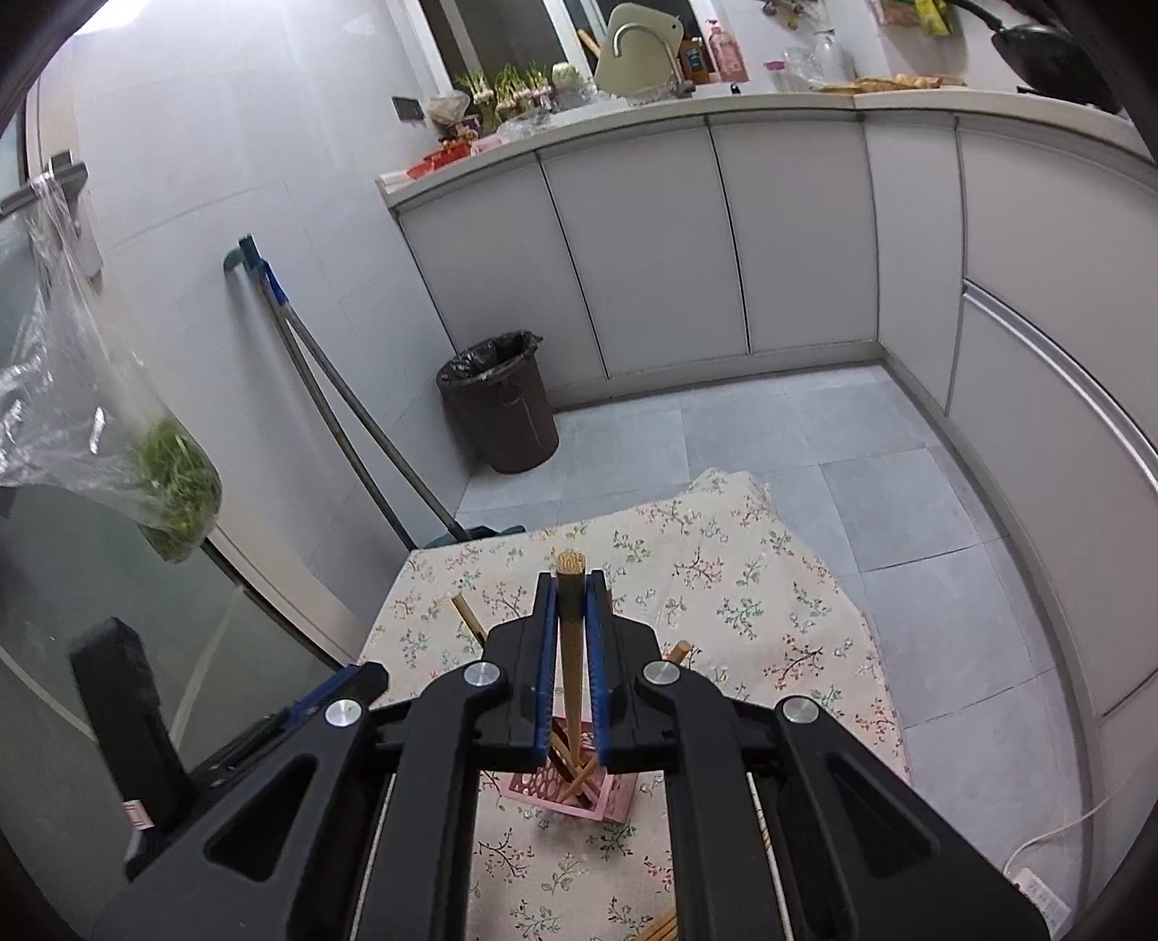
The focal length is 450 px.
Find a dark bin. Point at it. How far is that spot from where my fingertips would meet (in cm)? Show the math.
Where the fingertips would meet: pixel (575, 601), depth ≈ 12.9 cm
Dark bin: pixel (492, 384), depth ≈ 98.9 cm
Forward = object depth - fingertip depth = 98.9 - 12.9 = 86.0 cm
Right of the fingertips ≈ -18.1 cm
Down from the fingertips ≈ -25.1 cm
Straight-line distance = sqrt(forward^2 + right^2 + down^2) = sqrt(86.0^2 + (-18.1)^2 + (-25.1)^2) = 91.4 cm
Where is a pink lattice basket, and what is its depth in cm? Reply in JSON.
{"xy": [541, 789], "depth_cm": 29.3}
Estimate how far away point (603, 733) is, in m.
0.07
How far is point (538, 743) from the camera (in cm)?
6.5
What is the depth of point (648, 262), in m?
1.01
